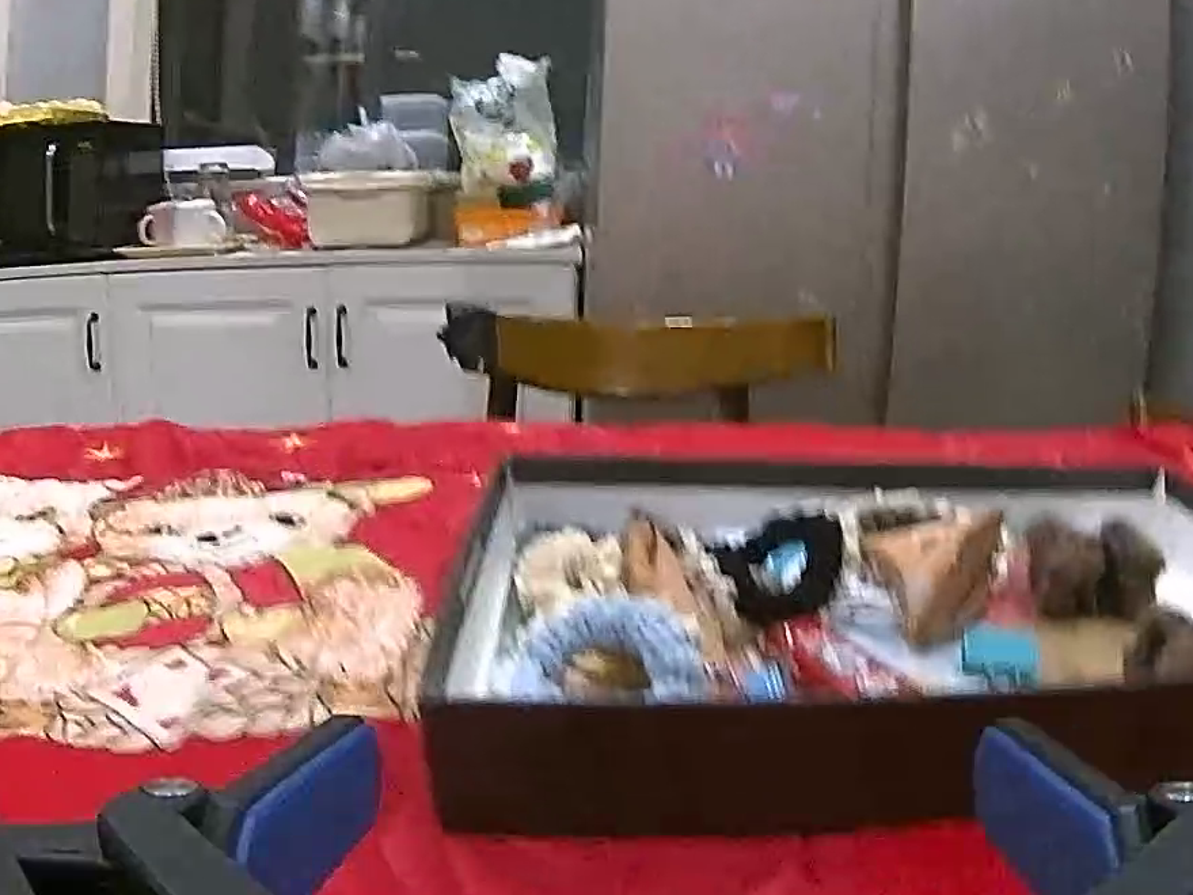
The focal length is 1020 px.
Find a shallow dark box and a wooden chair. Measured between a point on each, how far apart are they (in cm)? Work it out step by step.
Shallow dark box: pixel (682, 768), depth ≈ 24.7 cm
Wooden chair: pixel (663, 355), depth ≈ 119.8 cm
Gap in the image plane ≈ 23.5 cm
Depth gap = 119.8 − 24.7 = 95.1 cm
Distance = √(gap in the image plane² + depth gap²) = √(23.5² + 95.1²) = 98.0 cm
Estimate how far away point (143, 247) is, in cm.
174.6
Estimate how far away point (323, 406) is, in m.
1.809
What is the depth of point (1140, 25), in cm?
142.3
